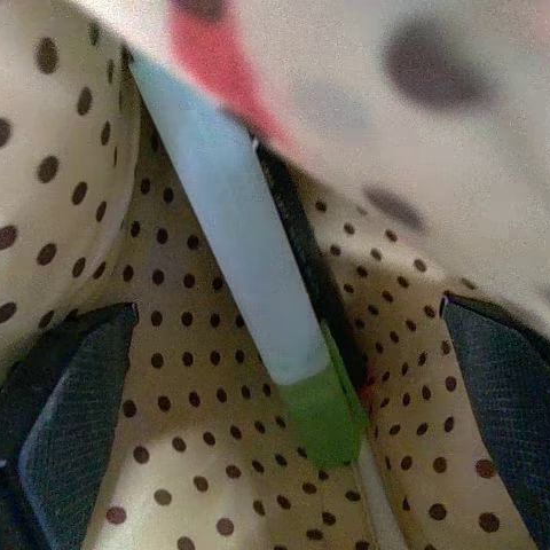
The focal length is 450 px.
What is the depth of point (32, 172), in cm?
6.5
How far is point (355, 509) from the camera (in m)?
0.119
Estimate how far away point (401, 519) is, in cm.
11.3
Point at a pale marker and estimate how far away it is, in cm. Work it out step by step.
Pixel: (246, 269)
Edge pixels: (220, 268), (286, 238)
Span in the image = sqrt((286 - 220)**2 + (268 - 238)**2) = 72 px
Physical span ~ 1.7 cm
Depth = focal length * physical span / span in the image = 450 * 1.7 / 72 = 10.6 cm
